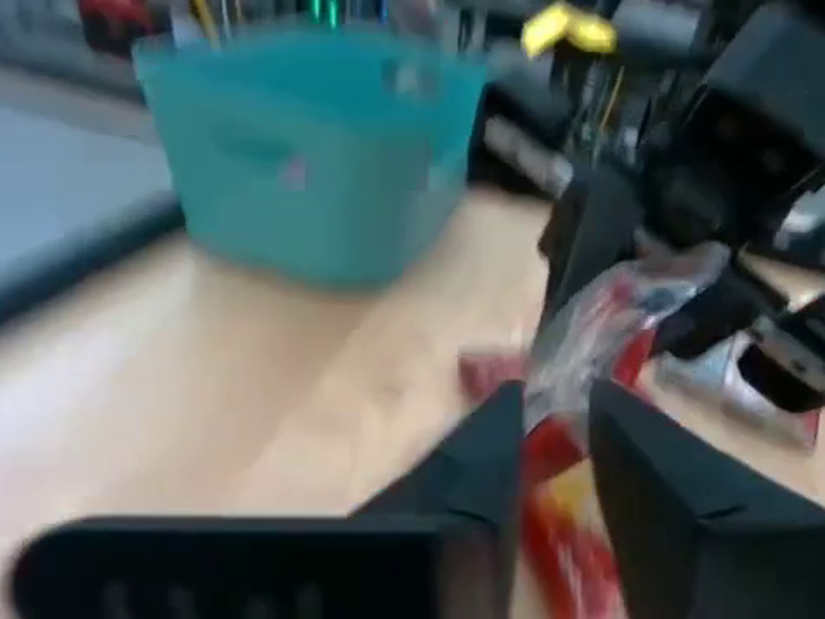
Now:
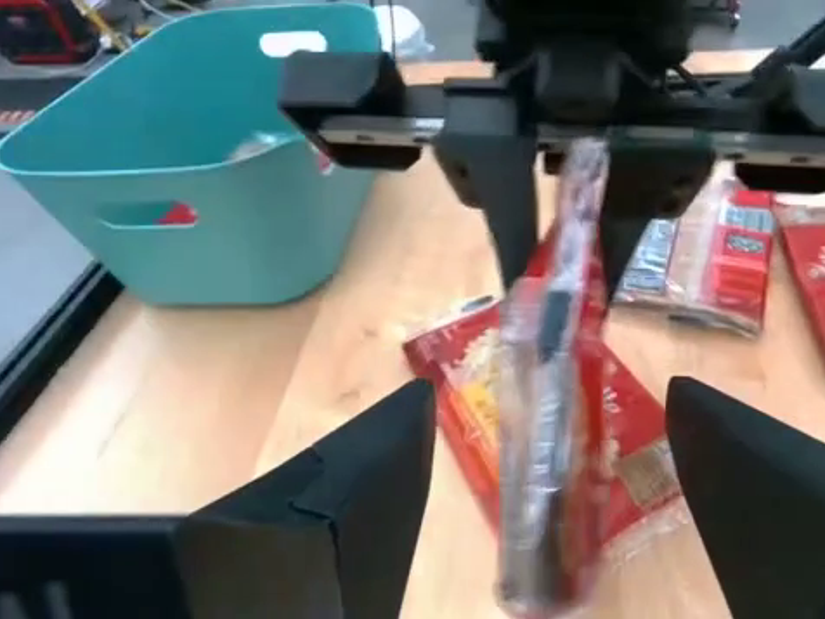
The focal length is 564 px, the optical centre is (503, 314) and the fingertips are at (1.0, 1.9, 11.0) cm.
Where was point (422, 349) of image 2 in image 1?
[478, 367]
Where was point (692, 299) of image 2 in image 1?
[748, 399]
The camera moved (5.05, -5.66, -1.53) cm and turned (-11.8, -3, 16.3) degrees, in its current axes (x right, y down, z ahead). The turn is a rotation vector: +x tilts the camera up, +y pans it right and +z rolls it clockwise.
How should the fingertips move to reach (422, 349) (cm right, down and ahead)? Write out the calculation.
Same point in image 1: (478, 367)
Lens distortion: small
Without the rotation = (478, 367) rotated by (11.8, 3, -16.3) degrees = (507, 253)
Disparity in y = 253 − 349 = -96 px
Pixels from centre = 253 − 314 = -61 px
Depth = (focal length × move down − pixels from centre × move ahead) ÷ disparity = (564 × (-5.66) − (-61) × (-1.53)) ÷ (-96) = (-3192.24 − 93.33) ÷ (-96) = -3285.57 ÷ (-96) = 34.2 cm
Right of the camera = (x − centre x) × depth ÷ focal length = (422 − 503) × 34.2 ÷ 564 = -4.9 cm
Down from the camera = (y − centre y) × depth ÷ focal length = (349 − 314) × 34.2 ÷ 564 = 2.1 cm
Offset = (right, down, depth) − fingertips = (-4.9, 2.1, 34.2) − (1.0, 1.9, 11.0) = (-5.9, 0.2, 23.2) cm
Would closing now pinch that exact spot? no
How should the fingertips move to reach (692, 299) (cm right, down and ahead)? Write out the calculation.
Same point in image 1: (748, 399)
Lens distortion: small
Without the rotation = (748, 399) rotated by (11.8, 3, -16.3) degrees = (782, 206)
Disparity in y = 206 − 299 = -93 px
Pixels from centre = 206 − 314 = -108 px
Depth = (focal length × move down − pixels from centre × move ahead) ÷ disparity = (564 × (-5.66) − (-108) × (-1.53)) ÷ (-93) = (-3192.24 − 165.24) ÷ (-93) = -3357.48 ÷ (-93) = 36.1 cm
Right of the camera = (x − centre x) × depth ÷ focal length = (692 − 503) × 36.1 ÷ 564 = 12.1 cm
Down from the camera = (y − centre y) × depth ÷ focal length = (299 − 314) × 36.1 ÷ 564 = -1.0 cm
Offset = (right, down, depth) − fingertips = (12.1, -1.0, 36.1) − (1.0, 1.9, 11.0) = (11.1, -2.9, 25.1) cm
Would closing now pinch that exact spot? no
